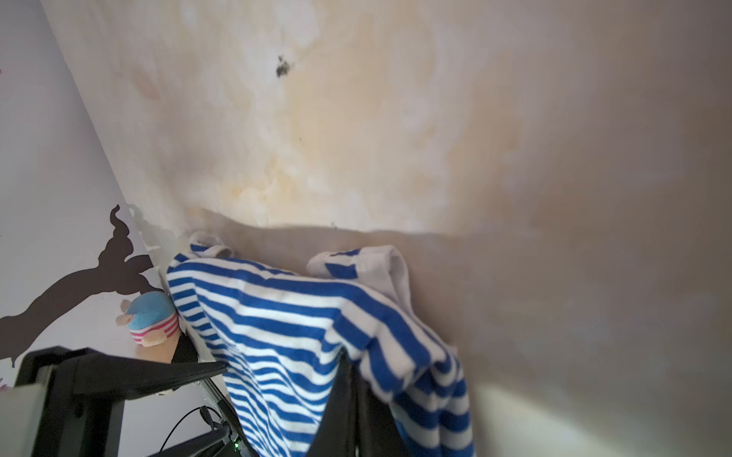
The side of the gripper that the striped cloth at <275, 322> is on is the left.
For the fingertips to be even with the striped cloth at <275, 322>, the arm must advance 2.2 cm.
